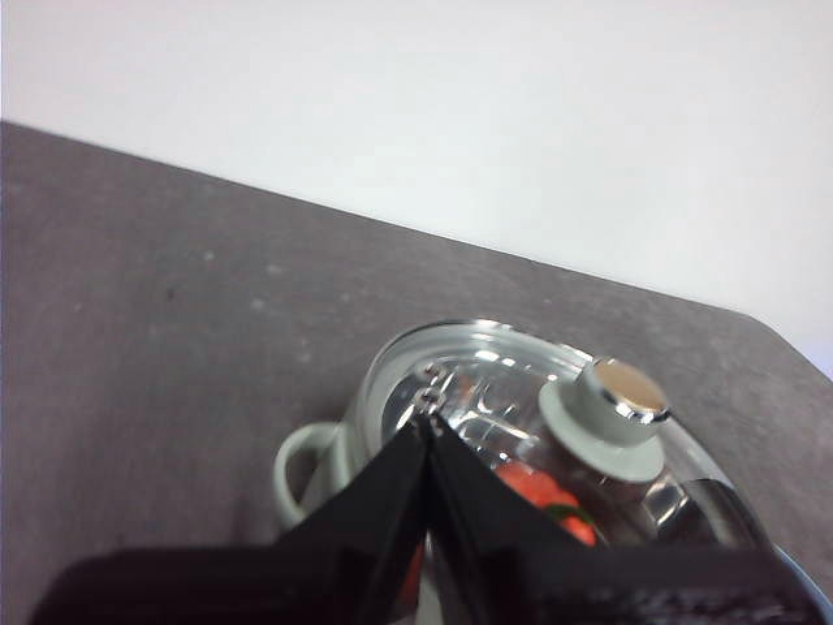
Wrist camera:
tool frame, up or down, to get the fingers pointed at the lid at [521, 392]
Down.
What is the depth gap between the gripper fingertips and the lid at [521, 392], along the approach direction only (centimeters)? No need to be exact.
25 centimeters.
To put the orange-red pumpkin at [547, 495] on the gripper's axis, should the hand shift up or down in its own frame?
Down.
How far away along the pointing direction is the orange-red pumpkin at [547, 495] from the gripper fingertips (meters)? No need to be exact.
0.15 meters.
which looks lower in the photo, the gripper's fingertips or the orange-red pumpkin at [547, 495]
The orange-red pumpkin at [547, 495].
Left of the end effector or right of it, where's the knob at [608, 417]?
Right.
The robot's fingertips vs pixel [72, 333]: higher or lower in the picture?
Lower.
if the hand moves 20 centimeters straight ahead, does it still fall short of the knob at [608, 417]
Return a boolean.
False
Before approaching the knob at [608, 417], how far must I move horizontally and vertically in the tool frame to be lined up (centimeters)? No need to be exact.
Right by 9 centimeters; down by 7 centimeters.
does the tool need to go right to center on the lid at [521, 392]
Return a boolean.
True
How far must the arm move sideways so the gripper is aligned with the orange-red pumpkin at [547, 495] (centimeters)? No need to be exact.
Right by 7 centimeters.
